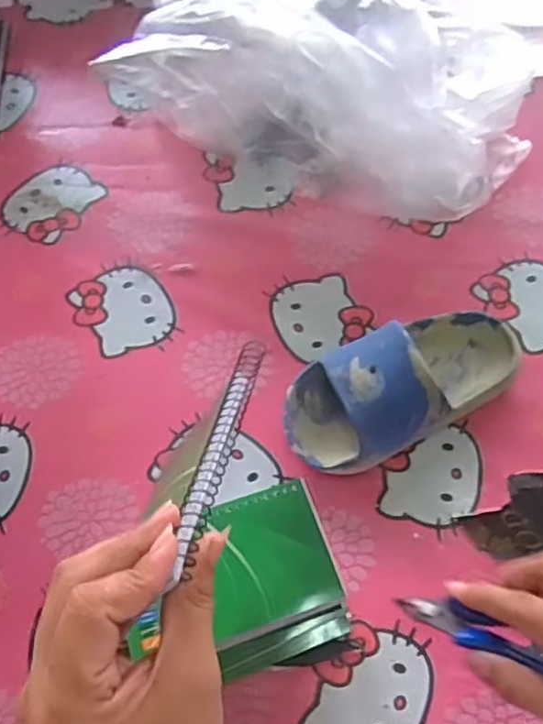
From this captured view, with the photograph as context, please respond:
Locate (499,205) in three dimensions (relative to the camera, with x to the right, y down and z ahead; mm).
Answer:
(188, -128, 584)

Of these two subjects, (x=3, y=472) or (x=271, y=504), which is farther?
(x=3, y=472)

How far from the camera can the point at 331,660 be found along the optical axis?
1.337 ft

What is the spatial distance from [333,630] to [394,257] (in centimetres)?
30.3

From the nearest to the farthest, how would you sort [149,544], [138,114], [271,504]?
[149,544], [271,504], [138,114]

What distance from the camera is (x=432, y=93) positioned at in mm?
498

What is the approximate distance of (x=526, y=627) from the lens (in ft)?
1.092

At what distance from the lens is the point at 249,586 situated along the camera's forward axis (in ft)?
1.287

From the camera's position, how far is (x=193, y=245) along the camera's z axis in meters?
0.572

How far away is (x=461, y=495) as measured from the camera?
0.460m

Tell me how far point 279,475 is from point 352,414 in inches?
2.74

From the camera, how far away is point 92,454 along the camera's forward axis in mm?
482

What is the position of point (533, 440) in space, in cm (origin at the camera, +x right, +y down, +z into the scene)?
(18.6, 5.6, 48.3)

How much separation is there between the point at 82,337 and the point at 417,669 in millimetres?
342

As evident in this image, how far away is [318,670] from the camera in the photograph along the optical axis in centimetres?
40.5

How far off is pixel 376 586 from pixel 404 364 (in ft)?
0.481

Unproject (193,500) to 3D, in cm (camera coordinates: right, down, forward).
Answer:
(-3.2, 5.7, 27.1)

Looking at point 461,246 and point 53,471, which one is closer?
point 53,471

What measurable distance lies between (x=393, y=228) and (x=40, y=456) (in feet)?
1.106

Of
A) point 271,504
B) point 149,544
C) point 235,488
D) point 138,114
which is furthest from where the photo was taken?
point 138,114

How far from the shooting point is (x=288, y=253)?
22.23 inches

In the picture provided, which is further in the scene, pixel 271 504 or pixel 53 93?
pixel 53 93

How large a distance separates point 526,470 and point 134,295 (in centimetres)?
32.4
